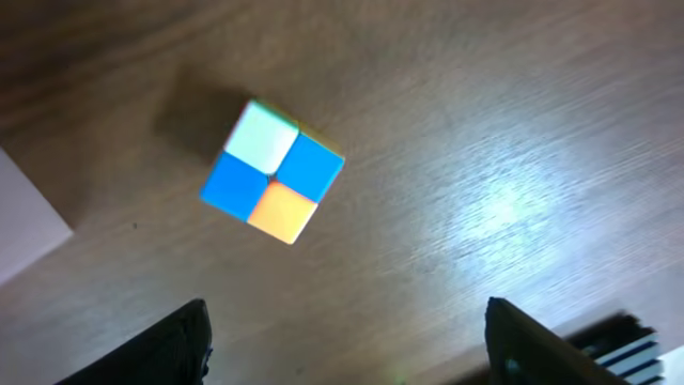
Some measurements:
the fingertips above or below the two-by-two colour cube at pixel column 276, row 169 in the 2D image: below
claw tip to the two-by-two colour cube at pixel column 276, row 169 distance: 0.08 m
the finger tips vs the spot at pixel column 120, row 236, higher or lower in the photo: lower
